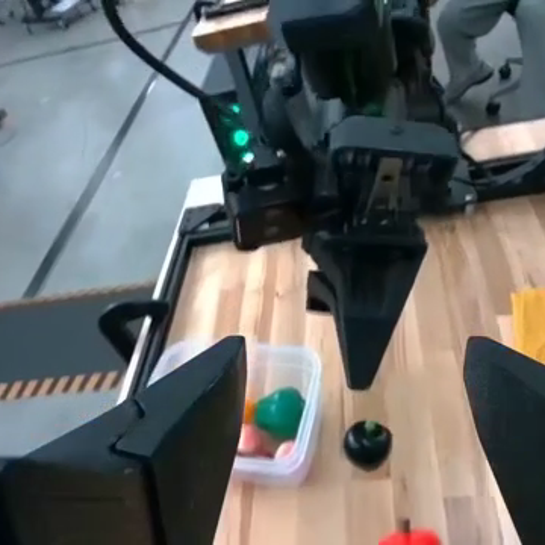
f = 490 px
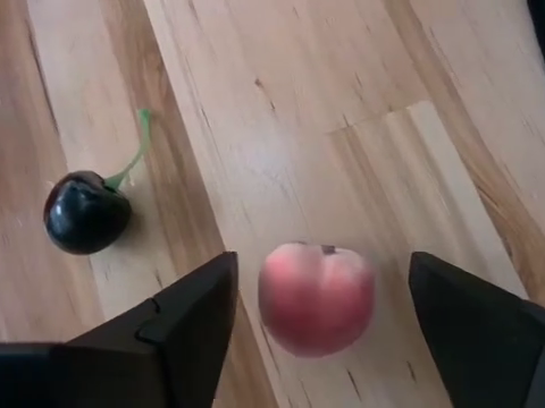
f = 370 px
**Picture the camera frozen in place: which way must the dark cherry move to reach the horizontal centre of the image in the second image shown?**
Right

